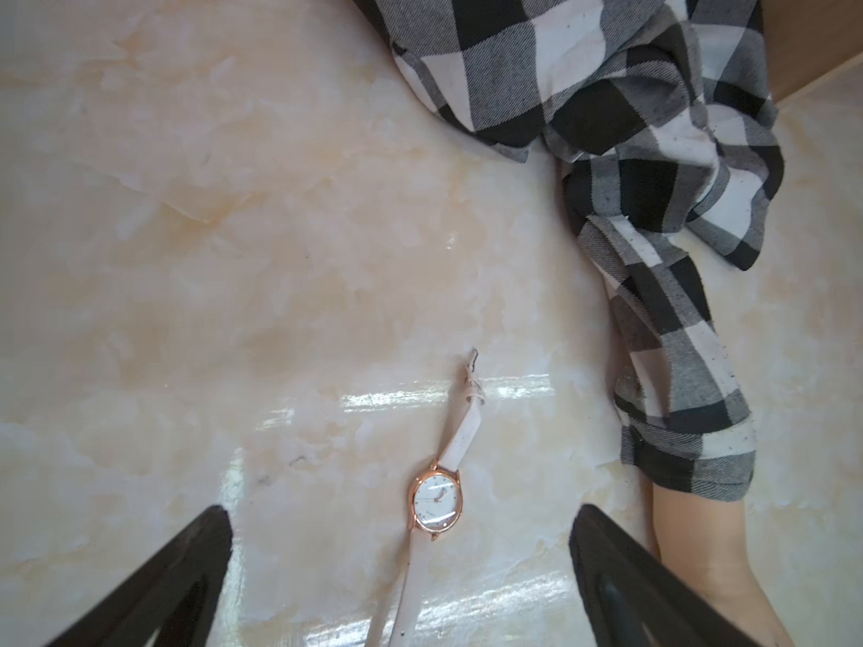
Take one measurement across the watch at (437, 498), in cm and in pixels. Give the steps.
Physical size: about 3.2 cm
Edge pixels: (408, 492), (462, 504)
Size in pixels = sqrt((462 - 408)^2 + (504 - 492)^2) = 55 px
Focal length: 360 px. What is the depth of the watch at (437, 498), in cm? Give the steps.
Distance = focal length * physical size / size in pixels = 360 * 3.2 / 55 = 20.9 cm
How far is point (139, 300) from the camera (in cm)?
18.1
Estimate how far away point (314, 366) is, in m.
0.196
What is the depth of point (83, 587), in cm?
15.9
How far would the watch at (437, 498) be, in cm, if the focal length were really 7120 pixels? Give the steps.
Distance = focal length * physical size / size in pixels = 7120 * 3.2 / 55 = 414.3 cm
